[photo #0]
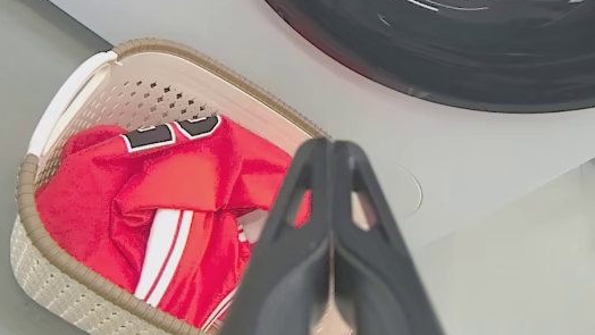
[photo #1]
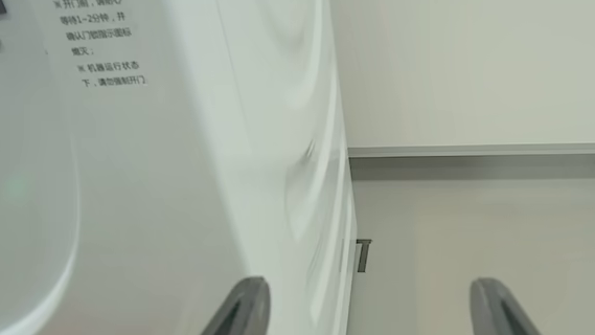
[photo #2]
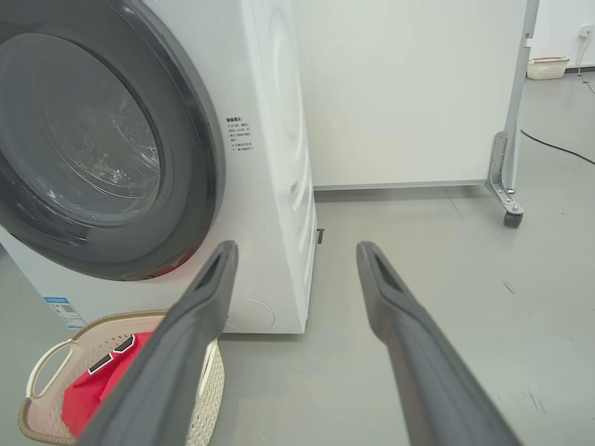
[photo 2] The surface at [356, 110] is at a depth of 0.91 meters.
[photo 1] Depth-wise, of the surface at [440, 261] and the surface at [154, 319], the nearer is the surface at [154, 319].
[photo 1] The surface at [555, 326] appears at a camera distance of 0.57 meters.
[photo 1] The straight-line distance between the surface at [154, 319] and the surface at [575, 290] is 0.55 meters.
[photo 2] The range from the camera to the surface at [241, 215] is 0.46 meters.
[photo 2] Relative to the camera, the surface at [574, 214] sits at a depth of 0.87 meters.
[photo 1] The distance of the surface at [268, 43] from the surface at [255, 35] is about 0.03 meters.
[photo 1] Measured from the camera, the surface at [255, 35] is 0.33 meters away.
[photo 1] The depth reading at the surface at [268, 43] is 0.36 meters.
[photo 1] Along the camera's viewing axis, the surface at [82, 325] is 0.31 meters out.
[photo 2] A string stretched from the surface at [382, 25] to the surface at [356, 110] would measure 0.21 meters.
